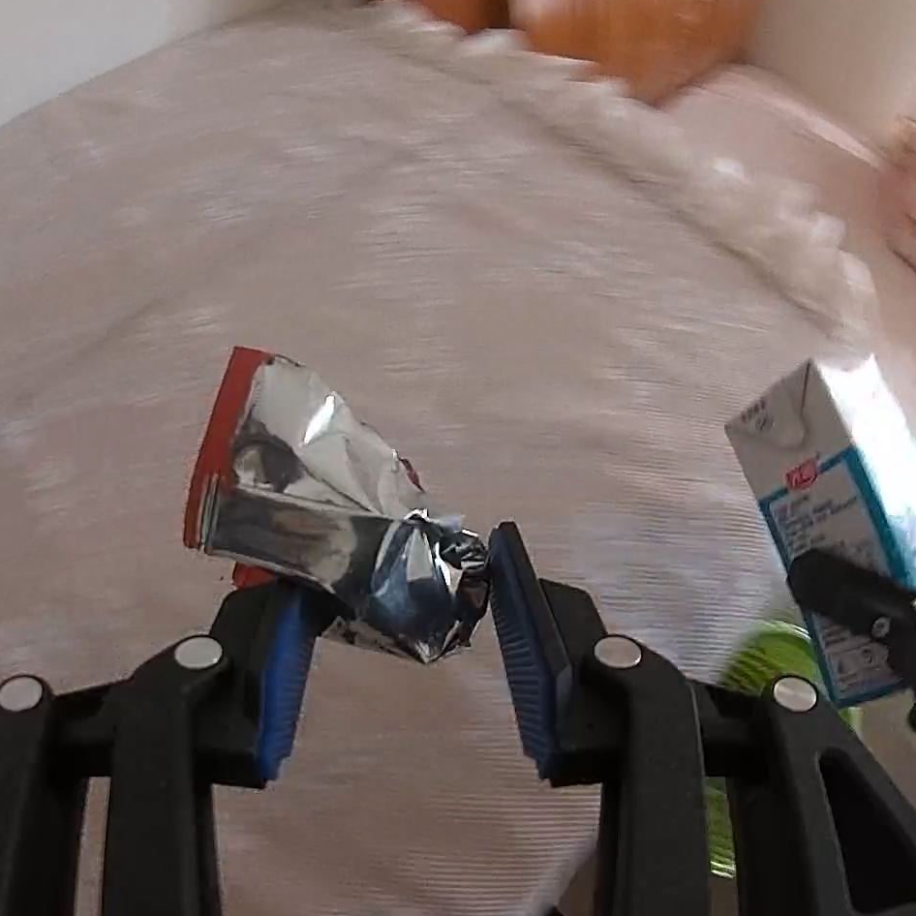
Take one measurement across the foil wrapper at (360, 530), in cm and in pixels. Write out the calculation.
Physical size ≈ 6.1 cm
Endpoints: (207, 430), (483, 611)
Size in pixels = √((483 - 207)² + (611 - 430)²) = 330 px
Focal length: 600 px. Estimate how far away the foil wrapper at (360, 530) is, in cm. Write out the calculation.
Distance = focal length × physical size / size in pixels = 600 × 6.1 / 330 = 11.1 cm
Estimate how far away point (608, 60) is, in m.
0.744
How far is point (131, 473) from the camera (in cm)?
23.2
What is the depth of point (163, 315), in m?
0.277
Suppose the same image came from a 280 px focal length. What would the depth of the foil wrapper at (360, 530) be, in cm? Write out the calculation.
Distance = focal length × physical size / size in pixels = 280 × 6.1 / 330 = 5.2 cm
